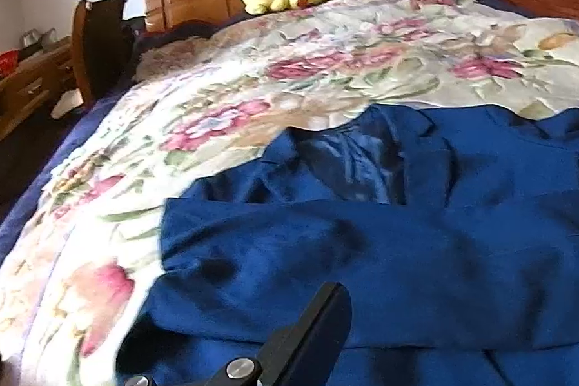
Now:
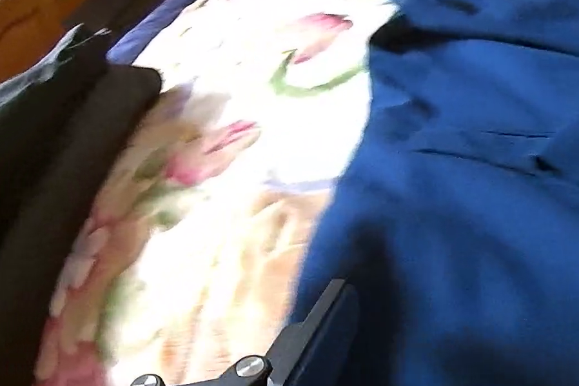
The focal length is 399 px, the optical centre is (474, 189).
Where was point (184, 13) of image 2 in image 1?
[24, 232]
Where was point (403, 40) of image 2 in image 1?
[152, 348]
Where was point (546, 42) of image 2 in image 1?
hidden
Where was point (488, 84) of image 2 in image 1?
out of view
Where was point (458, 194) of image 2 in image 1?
out of view
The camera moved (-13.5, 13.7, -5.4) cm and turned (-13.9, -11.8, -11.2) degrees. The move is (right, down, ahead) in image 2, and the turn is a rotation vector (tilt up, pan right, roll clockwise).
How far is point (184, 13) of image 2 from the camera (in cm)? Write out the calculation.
Match in image 1: (24, 232)
Lens distortion: too large to triangulate
Depth ≈ 47.2 cm
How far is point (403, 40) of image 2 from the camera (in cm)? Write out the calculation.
Match in image 1: (152, 348)
Lens distortion: too large to triangulate
Depth ≈ 30.9 cm
